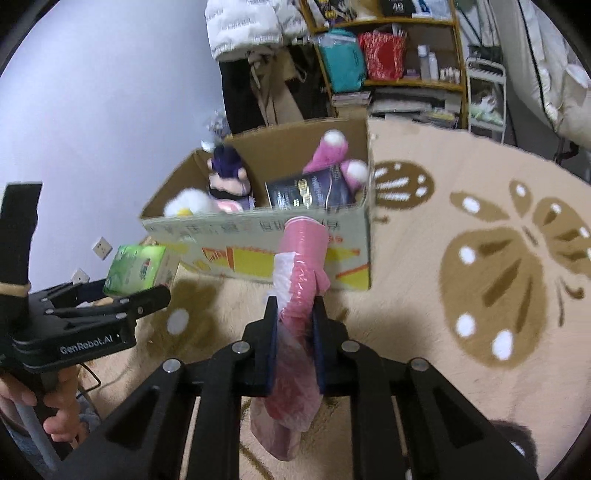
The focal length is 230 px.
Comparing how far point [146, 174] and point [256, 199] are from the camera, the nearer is point [256, 199].
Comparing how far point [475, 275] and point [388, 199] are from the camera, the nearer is point [475, 275].
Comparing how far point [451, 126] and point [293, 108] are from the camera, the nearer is point [451, 126].
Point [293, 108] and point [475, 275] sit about 113 cm from each other.
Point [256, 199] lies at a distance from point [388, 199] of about 19 cm.
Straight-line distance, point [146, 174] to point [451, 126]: 150 cm.
